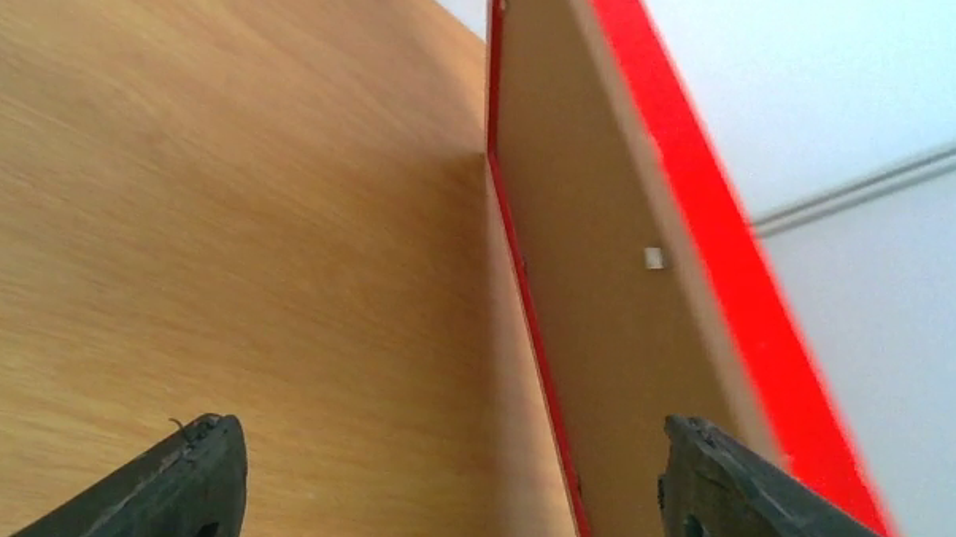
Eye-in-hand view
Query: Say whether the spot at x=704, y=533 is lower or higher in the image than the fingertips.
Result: lower
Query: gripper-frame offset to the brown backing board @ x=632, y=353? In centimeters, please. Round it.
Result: 7 right, then 9 down, then 14 forward
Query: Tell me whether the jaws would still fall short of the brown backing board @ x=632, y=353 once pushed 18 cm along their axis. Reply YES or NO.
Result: NO
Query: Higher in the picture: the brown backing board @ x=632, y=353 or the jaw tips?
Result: the brown backing board @ x=632, y=353
